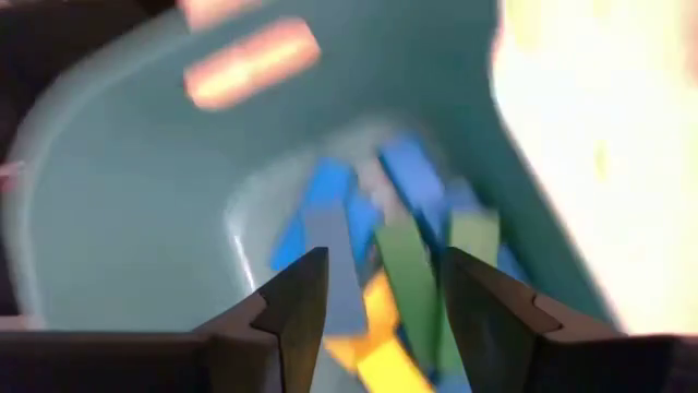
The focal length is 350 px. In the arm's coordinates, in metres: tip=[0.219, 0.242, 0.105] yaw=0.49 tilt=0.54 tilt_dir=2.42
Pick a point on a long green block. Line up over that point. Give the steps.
Long green block: at (400, 246)
Going straight down, the gripper lands at: (402, 253)
Gap right in the image: about -0.001 m
Gap up in the image: about 0.004 m
Image right, in the arm's axes = (cos(yaw), sin(yaw)) = (cos(0.49), sin(0.49)) = (0.882, 0.471)
Image up, in the arm's axes = (-sin(yaw), cos(yaw)) = (-0.471, 0.882)
Move = gap right * image right + gap up * image up = -0.001 * (0.882, 0.471) + 0.004 * (-0.471, 0.882) = (-0.003, 0.003) m
Target = tip + move = (0.219, 0.242) + (-0.003, 0.003) = (0.216, 0.245) m
Length of the move = sqrt((-0.003)^2 + 0.003^2) = 0.004 m
Lined up before the move (within 0.02 m)? 0.004 < 0.02, so yes
